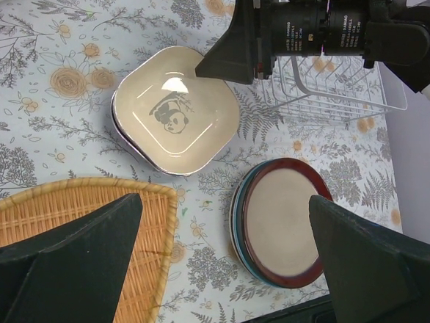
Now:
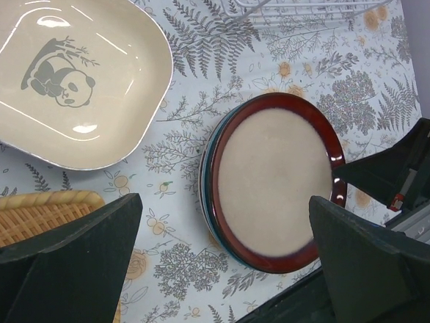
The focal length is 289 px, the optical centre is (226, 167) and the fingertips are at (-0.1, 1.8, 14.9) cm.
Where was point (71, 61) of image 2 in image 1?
[180, 106]
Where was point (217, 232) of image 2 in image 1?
[240, 244]
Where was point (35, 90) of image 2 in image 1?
[155, 117]
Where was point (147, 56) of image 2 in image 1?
[224, 111]
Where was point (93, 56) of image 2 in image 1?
[192, 106]
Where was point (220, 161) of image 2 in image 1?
[249, 193]
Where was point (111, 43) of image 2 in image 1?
[205, 101]
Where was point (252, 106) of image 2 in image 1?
[274, 162]
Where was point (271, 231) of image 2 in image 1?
[277, 255]
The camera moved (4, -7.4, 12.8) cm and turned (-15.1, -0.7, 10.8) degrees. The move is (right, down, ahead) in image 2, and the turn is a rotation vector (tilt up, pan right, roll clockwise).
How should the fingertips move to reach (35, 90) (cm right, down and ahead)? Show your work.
Match in image 1: (155, 117)
Lens distortion: small
With the camera's turn undone = (155, 117) rotated by (15.1, 0.7, -10.8) degrees = (137, 49)
Parallax in x = 137 - 35 = 102 px
Pixels from centre = 137 - 226 = -89 px
Depth = (focal length * move right - pixels from centre * move ahead) / parallax = (289 * 4 - (-89) * 12.8) / 102 = (1156 - (-1139.2)) / 102 = 2295.2 / 102 = 22.5 cm
Right of the camera ≈ -15.1 cm
Down from the camera ≈ -6.0 cm
Offset = (right, down, depth) - fingertips = (-15.1, -6.0, 22.5) - (-0.1, 1.8, 14.9) = (-15.0, -7.8, 7.6) cm
Between the fingers? no
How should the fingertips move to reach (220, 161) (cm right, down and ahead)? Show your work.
Match in image 1: (249, 193)
Lens distortion: small
With the camera's turn undone = (249, 193) rotated by (15.1, 0.7, -10.8) degrees = (250, 111)
Parallax in y = 111 - 161 = -50 px
Pixels from centre = 111 - 167 = -56 px
Depth = (focal length * move down - pixels from centre * move ahead) / parallax = (289 * (-7.4) - (-56) * 12.8) / (-50) = (-2138.6 - (-716.8)) / (-50) = -1421.8 / (-50) = 28.4 cm
Right of the camera = (x - centre x) * depth / focal length = (220 - 226) * 28.4 / 289 = -0.6 cm
Down from the camera = (y - centre y) * depth / focal length = (161 - 167) * 28.4 / 289 = -0.6 cm
Offset = (right, down, depth) - fingertips = (-0.6, -0.6, 28.4) - (-0.1, 1.8, 14.9) = (-0.5, -2.4, 13.5) cm
Between the fingers? no
